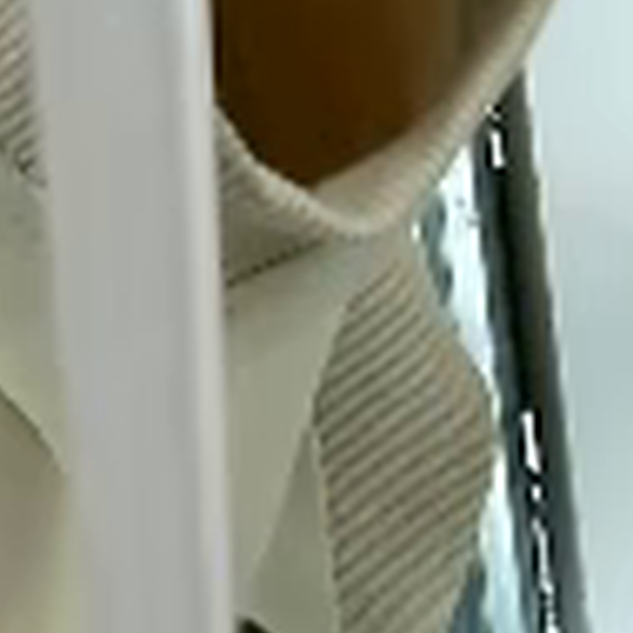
distance from camera to the spot at pixel (476, 616), in cm? Reply in plain English.
Answer: The spot at pixel (476, 616) has a depth from the camera of 33.9 cm.
Camera distance of the spot at pixel (29, 483), in cm? Reply in plain English.
Answer: The z-distance from the camera to the spot at pixel (29, 483) is 29.6 cm.
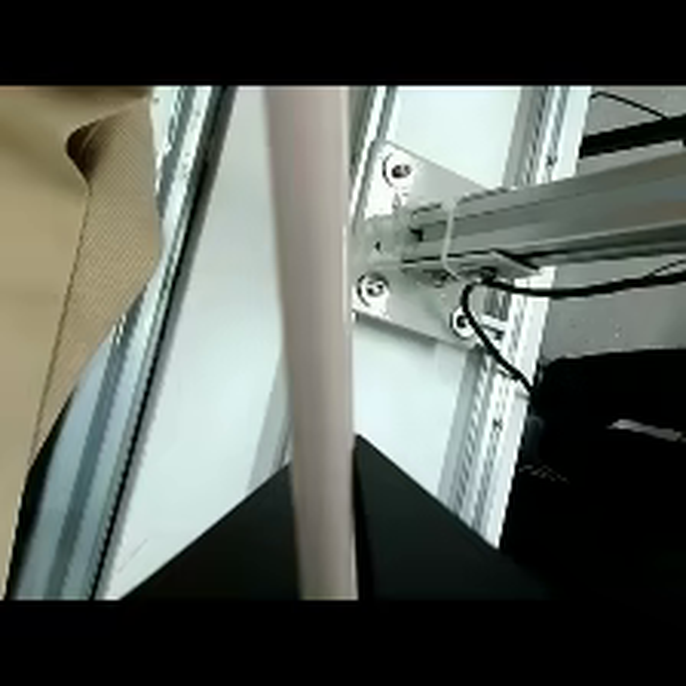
distance from camera to the spot at pixel (271, 500), in cm? Reply in plain English.
Answer: The spot at pixel (271, 500) has a depth from the camera of 8.8 cm.
Camera distance of the spot at pixel (650, 209), in cm? Reply in plain English.
Answer: The z-distance from the camera to the spot at pixel (650, 209) is 27.0 cm.
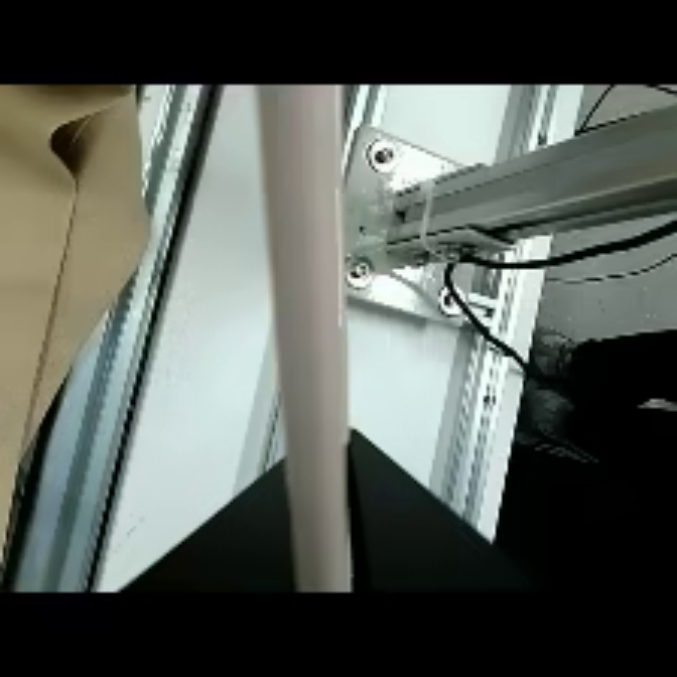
distance from camera to the spot at pixel (158, 161), in cm? Reply in plain English.
Answer: The spot at pixel (158, 161) has a depth from the camera of 37.9 cm.
Camera distance of the spot at pixel (228, 225), in cm? Reply in plain English.
Answer: The z-distance from the camera to the spot at pixel (228, 225) is 38.8 cm.
